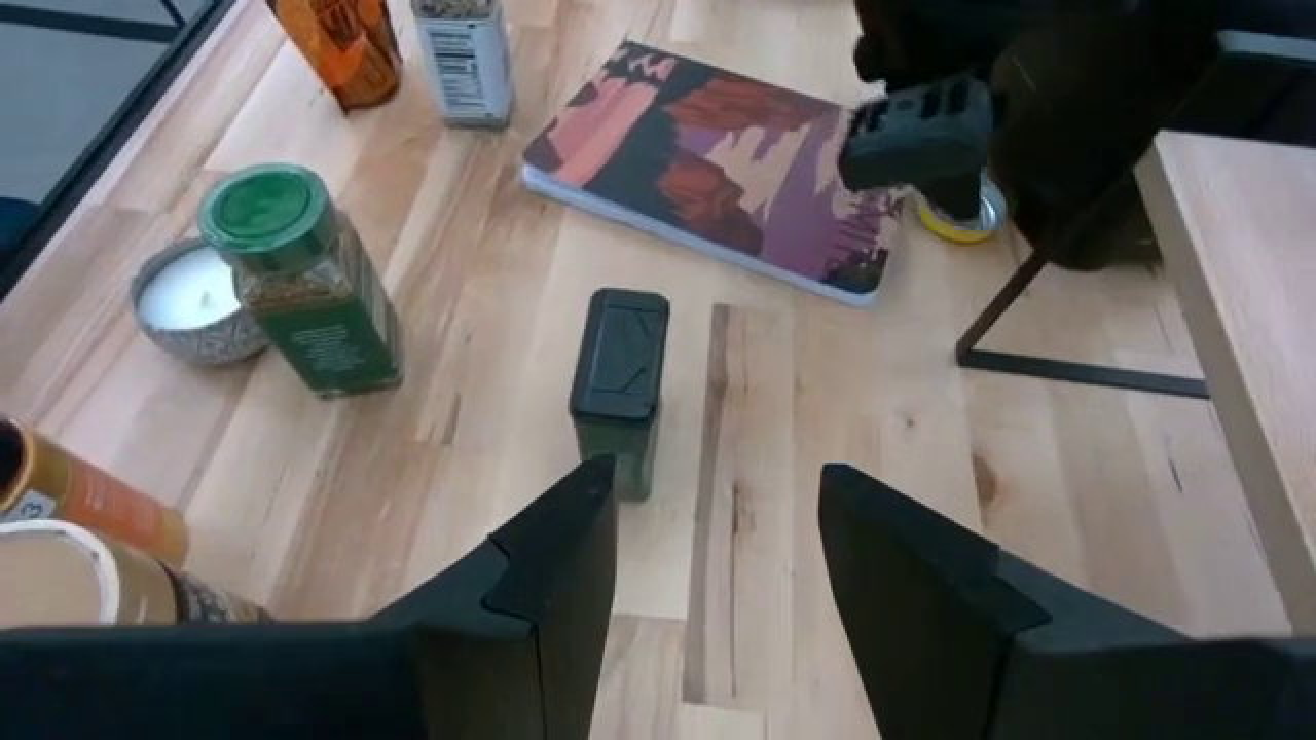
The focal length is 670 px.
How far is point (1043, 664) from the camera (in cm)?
5.4
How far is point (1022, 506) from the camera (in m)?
0.311
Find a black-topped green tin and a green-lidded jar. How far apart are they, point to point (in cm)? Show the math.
Black-topped green tin: at (624, 391), depth ≈ 23.8 cm
Green-lidded jar: at (299, 278), depth ≈ 25.1 cm
Gap across the image ≈ 13.1 cm
Depth gap = 25.1 − 23.8 = 1.3 cm
Straight-line distance = √(gap across the image² + depth gap²) = √(13.1² + 1.3²) = 13.2 cm
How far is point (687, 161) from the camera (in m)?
0.406
